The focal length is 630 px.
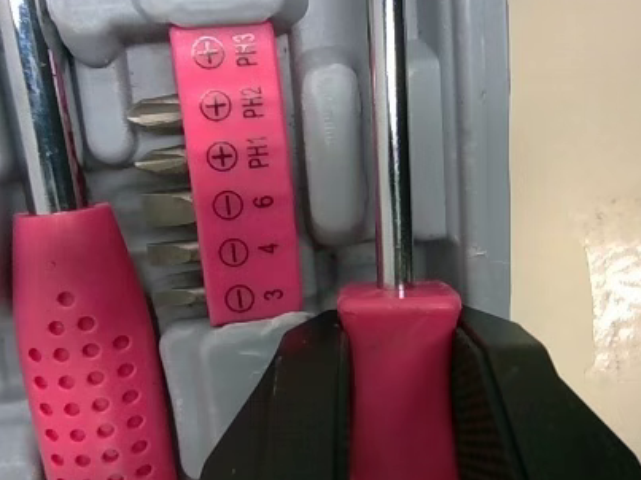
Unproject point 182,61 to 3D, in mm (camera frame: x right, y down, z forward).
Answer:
(-21, -27, 99)

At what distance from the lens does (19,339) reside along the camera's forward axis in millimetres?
103

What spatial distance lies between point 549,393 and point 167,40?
77 mm

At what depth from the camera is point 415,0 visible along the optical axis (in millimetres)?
101

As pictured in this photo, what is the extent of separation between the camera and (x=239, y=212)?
4.06 inches

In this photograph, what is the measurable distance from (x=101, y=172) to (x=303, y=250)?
37 millimetres

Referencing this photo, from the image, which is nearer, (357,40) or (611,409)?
(357,40)

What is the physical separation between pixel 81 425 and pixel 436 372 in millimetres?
61

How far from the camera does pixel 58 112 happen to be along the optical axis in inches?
3.96

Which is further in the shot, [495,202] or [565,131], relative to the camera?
[565,131]

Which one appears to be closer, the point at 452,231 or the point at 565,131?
the point at 452,231

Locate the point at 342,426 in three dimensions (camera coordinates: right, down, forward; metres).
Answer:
(0.002, 0.020, 0.067)

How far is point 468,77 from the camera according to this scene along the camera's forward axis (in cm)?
10.0

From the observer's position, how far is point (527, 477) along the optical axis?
6.0 cm

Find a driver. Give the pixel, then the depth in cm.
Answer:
(390, 207), 9.5 cm

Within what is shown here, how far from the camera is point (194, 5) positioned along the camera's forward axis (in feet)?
0.326

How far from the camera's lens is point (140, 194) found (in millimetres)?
108
